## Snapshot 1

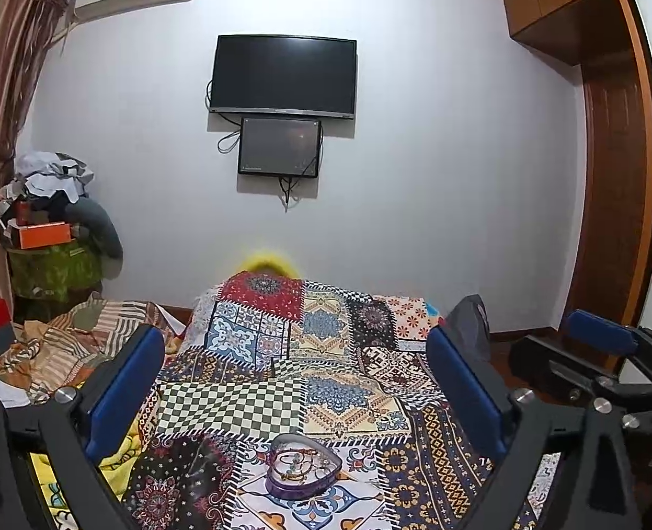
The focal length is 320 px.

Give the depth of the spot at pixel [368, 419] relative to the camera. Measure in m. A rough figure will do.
0.5 m
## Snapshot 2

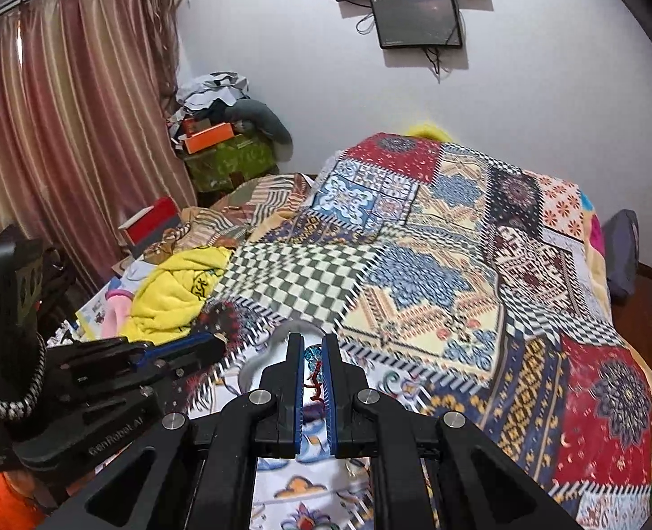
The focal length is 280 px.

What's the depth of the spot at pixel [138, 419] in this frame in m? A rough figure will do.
0.1 m
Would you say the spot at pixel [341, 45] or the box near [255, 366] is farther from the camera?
the spot at pixel [341, 45]
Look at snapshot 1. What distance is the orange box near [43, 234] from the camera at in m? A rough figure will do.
1.1 m
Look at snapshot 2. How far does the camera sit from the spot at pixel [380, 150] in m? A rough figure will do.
0.7 m
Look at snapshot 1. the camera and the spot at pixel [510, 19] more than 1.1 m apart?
yes
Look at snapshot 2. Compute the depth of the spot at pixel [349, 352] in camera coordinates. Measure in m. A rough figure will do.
0.3 m
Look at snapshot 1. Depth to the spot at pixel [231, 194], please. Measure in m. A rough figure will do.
1.6 m
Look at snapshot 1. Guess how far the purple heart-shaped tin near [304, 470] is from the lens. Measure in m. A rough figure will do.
0.3 m
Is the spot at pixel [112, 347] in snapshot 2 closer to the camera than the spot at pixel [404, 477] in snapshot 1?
yes
